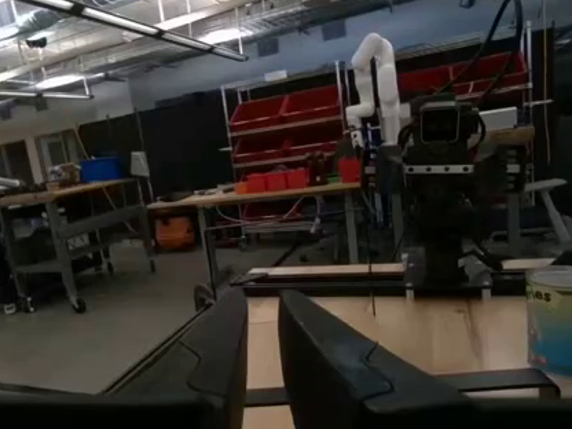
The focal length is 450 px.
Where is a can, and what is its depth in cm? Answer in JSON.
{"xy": [564, 288], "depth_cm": 43.0}
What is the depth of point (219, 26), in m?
5.047
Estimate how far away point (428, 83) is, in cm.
330.4
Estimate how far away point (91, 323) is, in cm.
321.0
